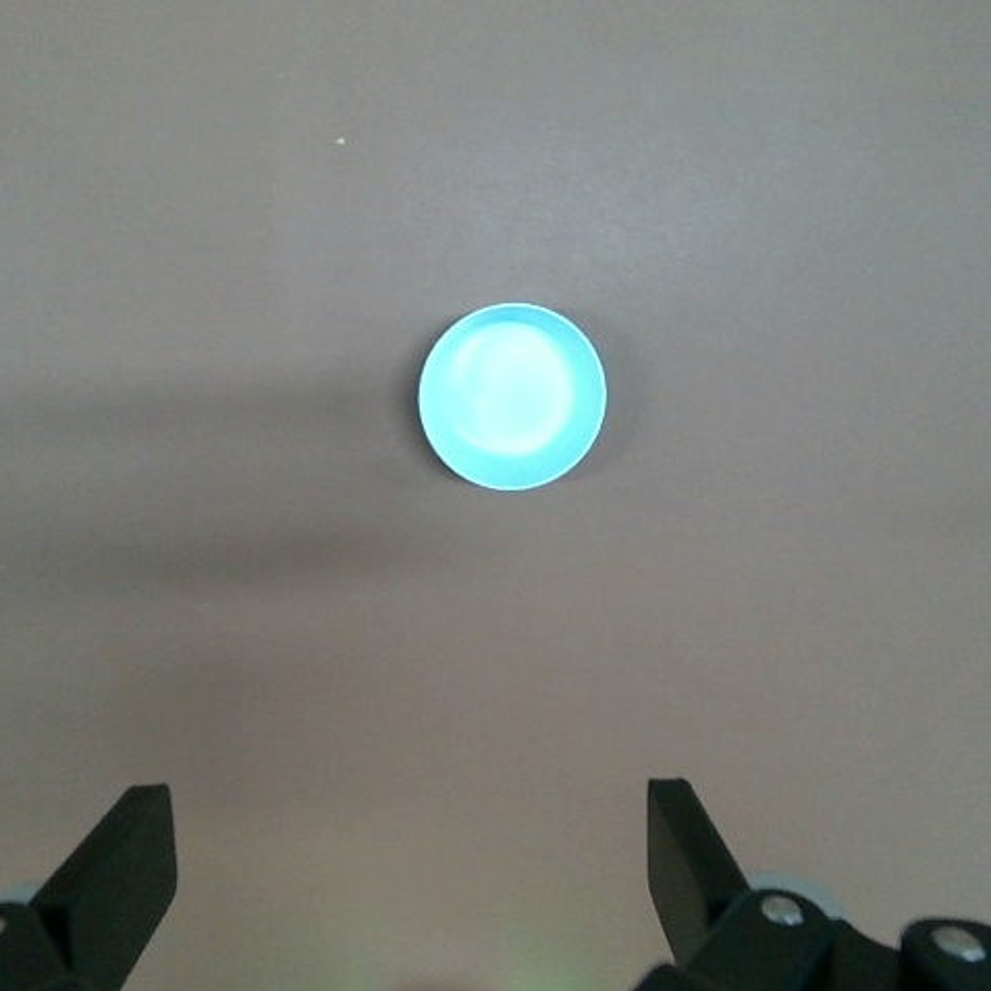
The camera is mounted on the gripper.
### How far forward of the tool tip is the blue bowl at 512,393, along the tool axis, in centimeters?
Approx. 40.4 cm.

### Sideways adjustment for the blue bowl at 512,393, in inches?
Something like 1.9 in to the right.

